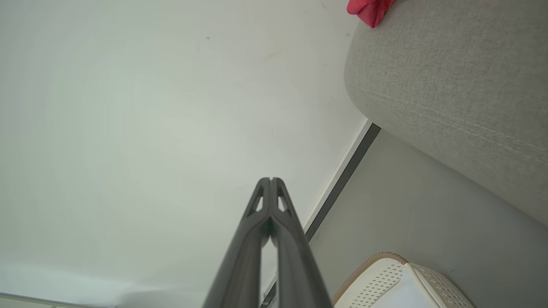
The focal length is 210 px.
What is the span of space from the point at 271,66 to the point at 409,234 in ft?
1.88

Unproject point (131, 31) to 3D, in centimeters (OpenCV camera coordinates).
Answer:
(-34.7, -34.3, 49.3)

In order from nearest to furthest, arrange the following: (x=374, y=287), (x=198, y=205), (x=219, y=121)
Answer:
1. (x=374, y=287)
2. (x=219, y=121)
3. (x=198, y=205)

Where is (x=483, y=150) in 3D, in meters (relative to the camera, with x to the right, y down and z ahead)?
(0.175, -0.016, 0.164)

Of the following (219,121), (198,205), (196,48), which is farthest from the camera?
(198,205)

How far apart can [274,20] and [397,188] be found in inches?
22.20

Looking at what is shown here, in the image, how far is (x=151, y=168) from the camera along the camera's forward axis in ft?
2.18

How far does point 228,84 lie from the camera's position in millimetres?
579

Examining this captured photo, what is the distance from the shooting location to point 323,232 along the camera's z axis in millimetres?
864

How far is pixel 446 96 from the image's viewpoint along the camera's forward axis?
0.18 metres

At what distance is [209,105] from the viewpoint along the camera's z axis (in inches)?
23.54

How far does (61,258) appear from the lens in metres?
0.78

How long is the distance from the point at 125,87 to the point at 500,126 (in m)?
0.72

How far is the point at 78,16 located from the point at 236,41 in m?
0.38

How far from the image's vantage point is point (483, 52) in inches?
5.72

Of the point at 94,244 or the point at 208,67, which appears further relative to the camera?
the point at 94,244

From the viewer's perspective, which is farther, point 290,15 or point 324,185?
point 324,185

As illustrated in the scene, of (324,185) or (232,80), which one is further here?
(324,185)

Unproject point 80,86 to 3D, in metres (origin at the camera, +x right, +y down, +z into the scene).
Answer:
(-0.514, -0.224, 0.533)

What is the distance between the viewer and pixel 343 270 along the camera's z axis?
0.70 m

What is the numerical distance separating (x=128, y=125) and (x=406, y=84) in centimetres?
67.9

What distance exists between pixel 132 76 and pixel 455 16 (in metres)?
0.66

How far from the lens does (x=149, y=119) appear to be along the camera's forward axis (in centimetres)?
59.7
